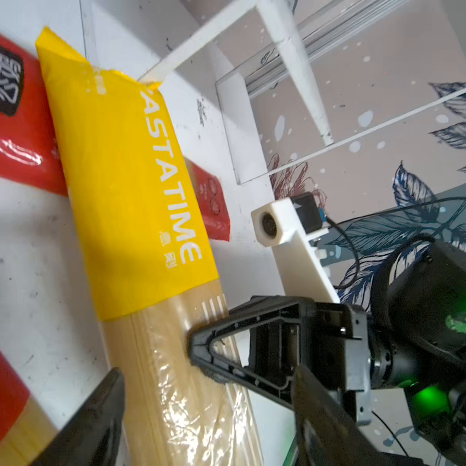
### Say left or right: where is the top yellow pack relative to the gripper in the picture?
Left

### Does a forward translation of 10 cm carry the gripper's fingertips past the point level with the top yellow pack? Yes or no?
Yes

